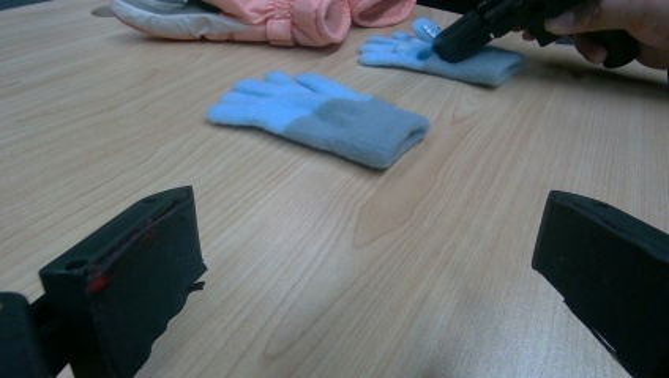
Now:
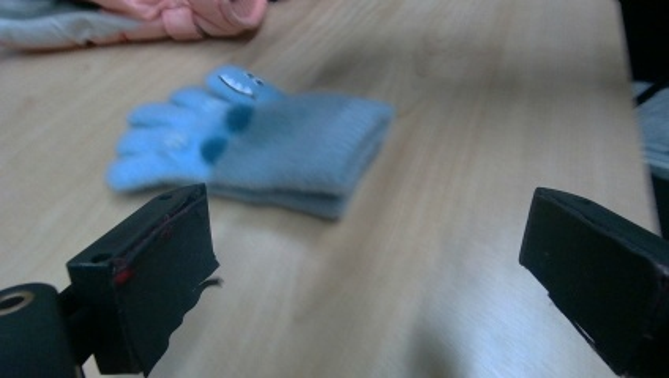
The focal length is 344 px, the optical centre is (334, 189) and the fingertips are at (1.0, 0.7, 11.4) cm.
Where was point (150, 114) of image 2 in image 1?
[247, 85]
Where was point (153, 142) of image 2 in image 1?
[246, 101]
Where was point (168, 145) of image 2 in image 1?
[257, 105]
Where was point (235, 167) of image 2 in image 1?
[304, 129]
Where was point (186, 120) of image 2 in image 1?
[276, 92]
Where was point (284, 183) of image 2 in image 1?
[337, 150]
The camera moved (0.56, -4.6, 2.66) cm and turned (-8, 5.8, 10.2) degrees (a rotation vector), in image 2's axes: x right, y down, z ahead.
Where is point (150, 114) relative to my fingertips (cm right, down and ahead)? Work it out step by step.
Match in image 1: (247, 85)
Lens distortion: small
With the camera's turn undone = (247, 85) rotated by (8, -5.8, -10.2) degrees = (180, 48)
Shift in y = 48 − 114 = -66 px
Pixels from centre = 48 − 189 = -141 px
Depth = (focal length × move down − pixels from centre × move ahead) ÷ shift = (344 × (-4.6) − (-141) × 2.66) ÷ (-66) = (-1582.4 − (-375.06)) ÷ (-66) = -1207.34 ÷ (-66) = 18.3 cm
Right of the camera = (x − centre x) × depth ÷ focal length = (150 − 334) × 18.3 ÷ 344 = -9.8 cm
Down from the camera = (y − centre y) × depth ÷ focal length = (114 − 189) × 18.3 ÷ 344 = -4.0 cm
Offset = (right, down, depth) − fingertips = (-9.8, -4.0, 18.3) − (1.0, 0.7, 11.4) = (-10.8, -4.7, 6.9) cm
Between the fingers? no
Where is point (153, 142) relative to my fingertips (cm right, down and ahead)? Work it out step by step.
Match in image 1: (246, 101)
Lens distortion: small
With the camera's turn undone = (246, 101) rotated by (8, -5.8, -10.2) degrees = (183, 66)
Shift in y = 66 − 142 = -76 px
Pixels from centre = 66 − 189 = -123 px
Depth = (focal length × move down − pixels from centre × move ahead) ÷ shift = (344 × (-4.6) − (-123) × 2.66) ÷ (-76) = (-1582.4 − (-327.18)) ÷ (-76) = -1255.22 ÷ (-76) = 16.5 cm
Right of the camera = (x − centre x) × depth ÷ focal length = (153 − 334) × 16.5 ÷ 344 = -8.7 cm
Down from the camera = (y − centre y) × depth ÷ focal length = (142 − 189) × 16.5 ÷ 344 = -2.3 cm
Offset = (right, down, depth) − fingertips = (-8.7, -2.3, 16.5) − (1.0, 0.7, 11.4) = (-9.7, -3.0, 5.1) cm
Between the fingers? no
